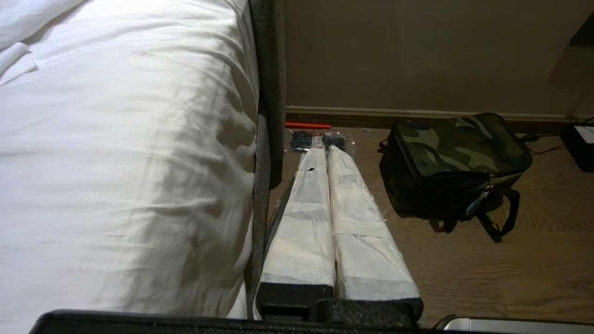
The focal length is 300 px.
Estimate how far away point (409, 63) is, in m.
0.835
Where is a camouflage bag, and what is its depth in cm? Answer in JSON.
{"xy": [456, 159], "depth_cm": 71.9}
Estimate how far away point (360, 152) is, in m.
0.955
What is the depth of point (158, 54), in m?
0.291
